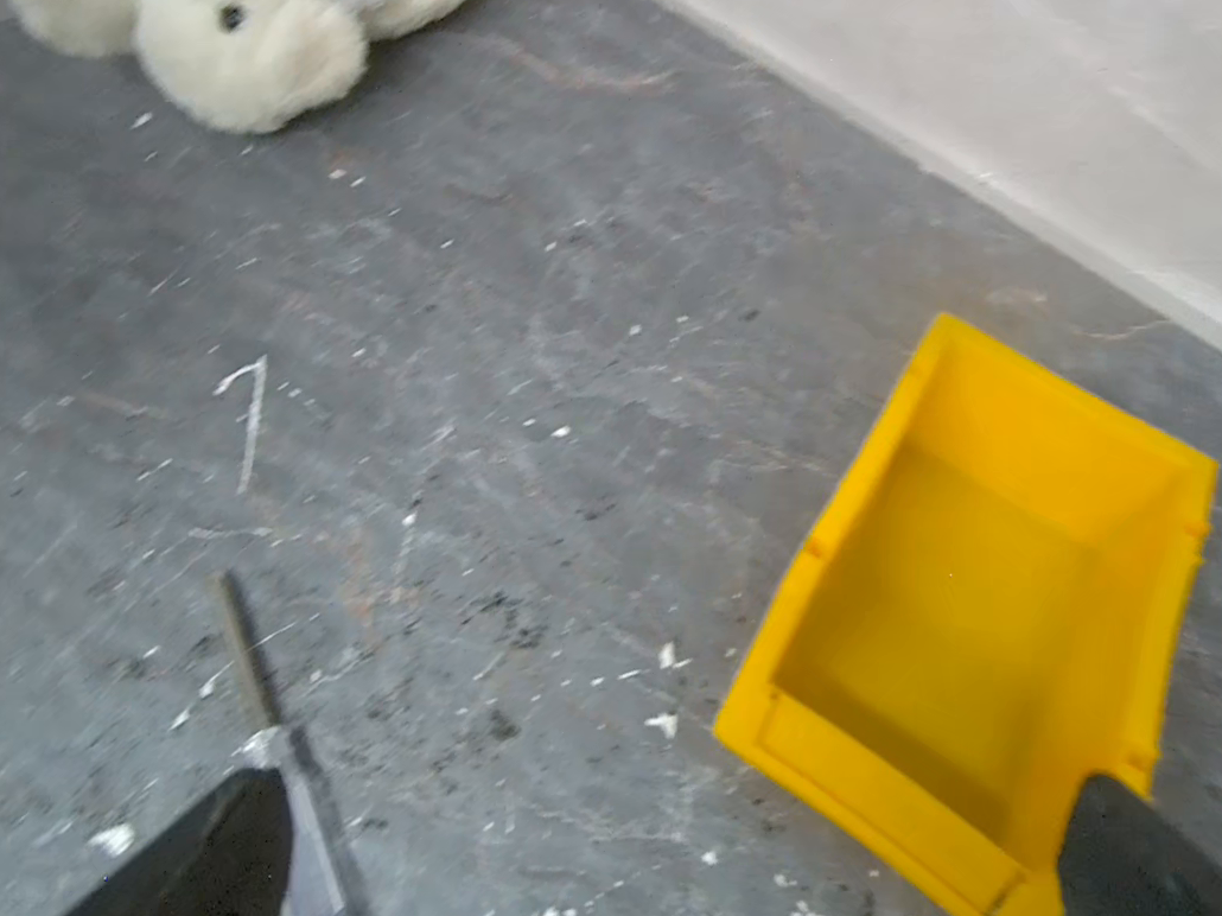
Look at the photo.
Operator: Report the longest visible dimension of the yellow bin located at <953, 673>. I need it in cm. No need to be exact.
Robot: About 18 cm.
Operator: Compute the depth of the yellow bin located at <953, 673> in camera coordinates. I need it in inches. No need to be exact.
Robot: Roughly 13 in.
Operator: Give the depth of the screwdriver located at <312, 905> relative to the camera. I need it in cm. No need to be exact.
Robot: That's 27 cm.
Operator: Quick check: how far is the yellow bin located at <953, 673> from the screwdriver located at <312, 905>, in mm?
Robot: approx 253 mm
